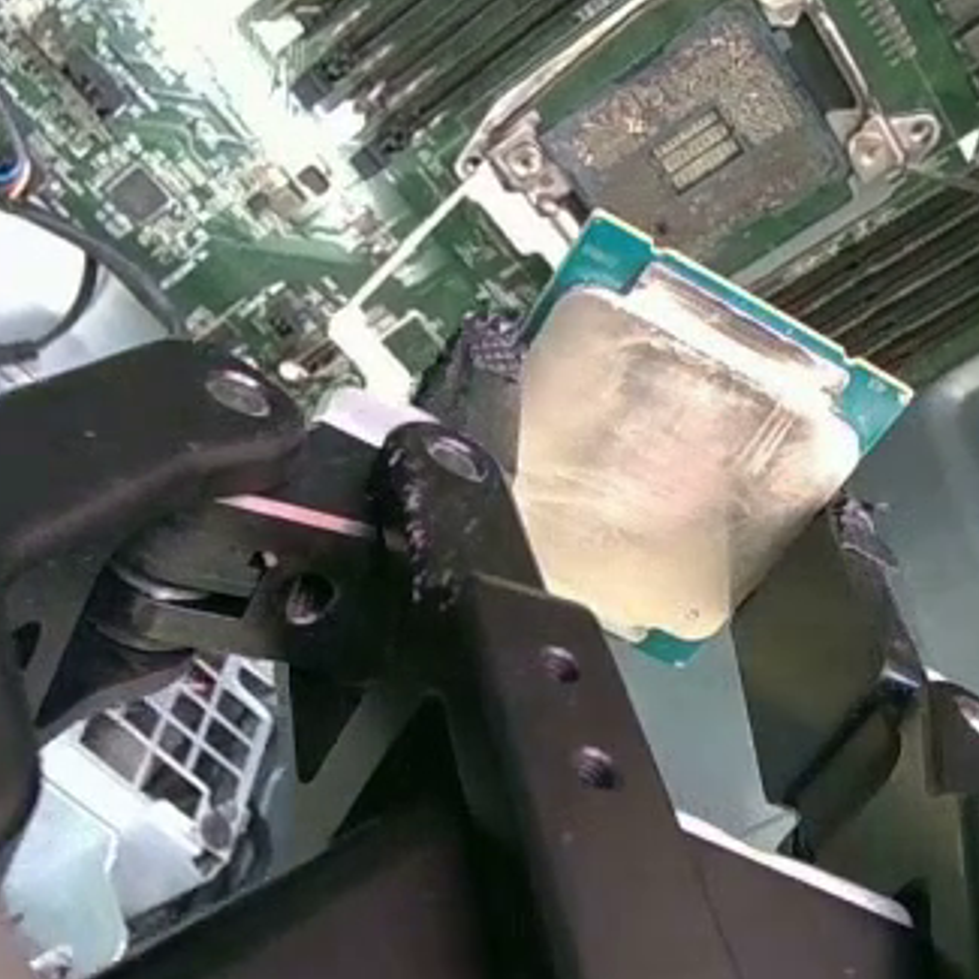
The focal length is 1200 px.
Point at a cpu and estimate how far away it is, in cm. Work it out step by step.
Pixel: (673, 444)
Endpoints: (522, 368), (798, 531)
Size in the image = sqrt((798 - 522)**2 + (531 - 368)**2) = 321 px
Actual size ~ 4.1 cm
Distance from the camera = focal length * actual size / size in the image = 1200 * 4.1 / 321 = 15.3 cm
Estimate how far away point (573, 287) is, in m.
0.134
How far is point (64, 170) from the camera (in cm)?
30.0
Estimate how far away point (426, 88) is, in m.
0.283
